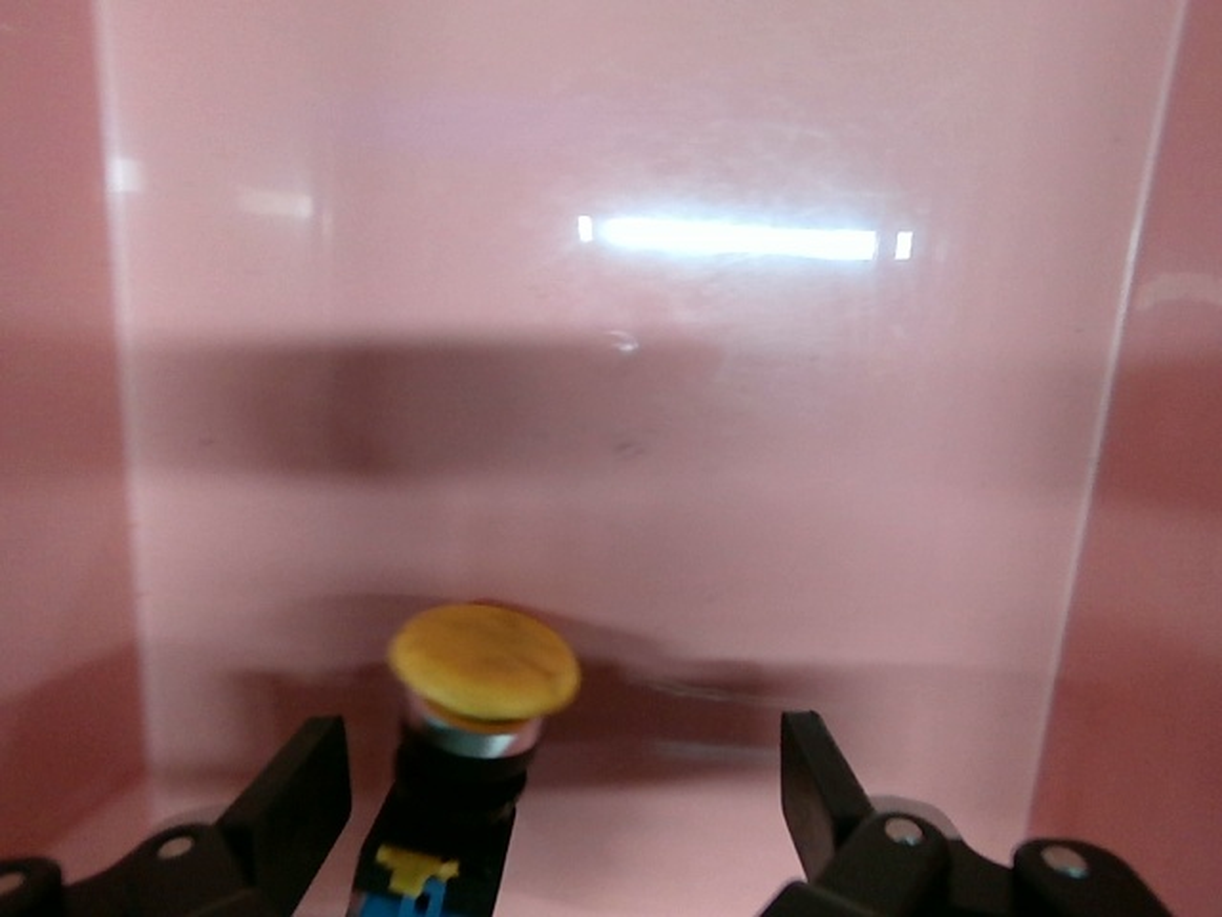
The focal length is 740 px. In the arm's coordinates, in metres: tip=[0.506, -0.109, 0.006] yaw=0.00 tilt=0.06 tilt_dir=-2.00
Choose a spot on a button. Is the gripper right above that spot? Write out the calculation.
Button: at (485, 663)
Going straight down, the gripper lands at: (570, 708)
Error right in the picture ≈ -0.014 m
Error up in the picture ≈ 0.023 m
Picture right, in the arm's axes = (cos(yaw), sin(yaw)) = (cos(0.00), sin(0.00)) = (1.000, 0.000)
Picture up, in the arm's axes = (-sin(yaw), cos(yaw)) = (0.000, 1.000)
Move = error right × picture right + error up × picture up = -0.014 × (1.000, 0.000) + 0.023 × (0.000, 1.000) = (-0.014, 0.023) m
Goal = tip + move = (0.506, -0.109) + (-0.014, 0.023) = (0.492, -0.086) m
Length of the move = √((-0.014)² + 0.023²) = 0.027 m
Lined up (within 0.02 m)? 0.027 ≥ 0.02, so no
